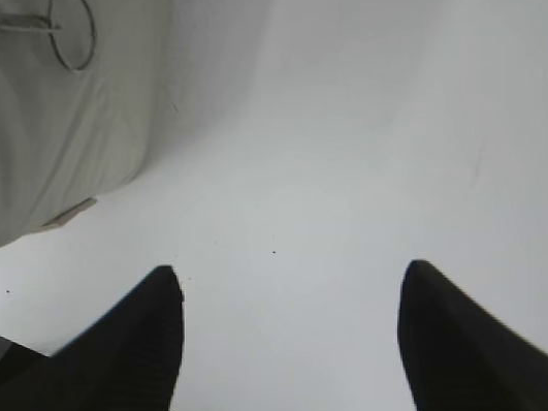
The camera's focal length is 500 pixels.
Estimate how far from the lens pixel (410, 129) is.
Approx. 9.2 in.
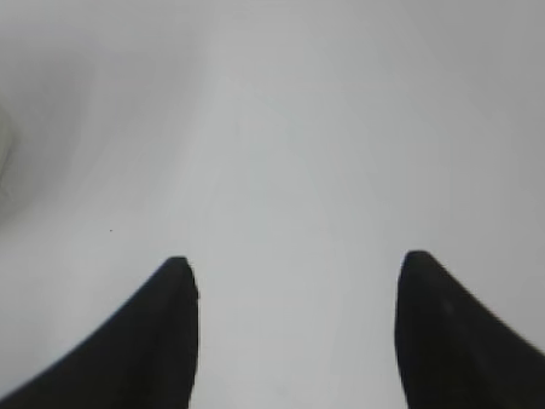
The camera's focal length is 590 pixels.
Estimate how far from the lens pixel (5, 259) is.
Approx. 15.3 in.
